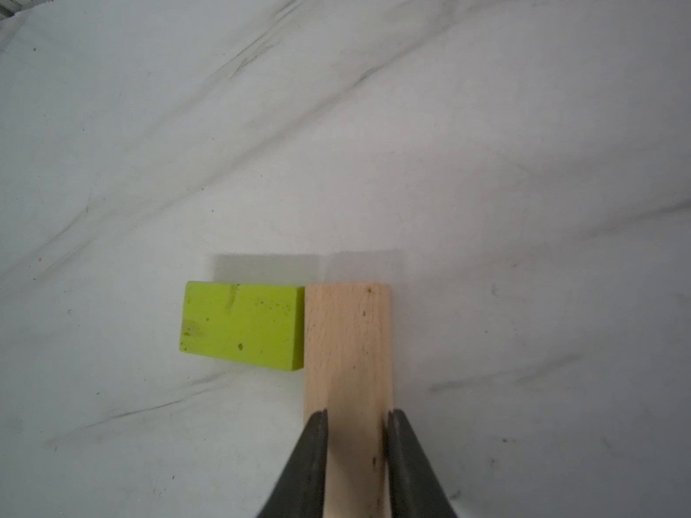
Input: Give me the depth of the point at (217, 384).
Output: approx. 13.6 cm
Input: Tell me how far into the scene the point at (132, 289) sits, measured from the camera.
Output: approx. 16.9 cm
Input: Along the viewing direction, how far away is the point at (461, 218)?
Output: approx. 9.9 cm
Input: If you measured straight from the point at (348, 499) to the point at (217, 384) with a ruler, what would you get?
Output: approx. 7.8 cm
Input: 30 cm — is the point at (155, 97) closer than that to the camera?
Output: yes
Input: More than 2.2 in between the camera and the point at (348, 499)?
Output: yes
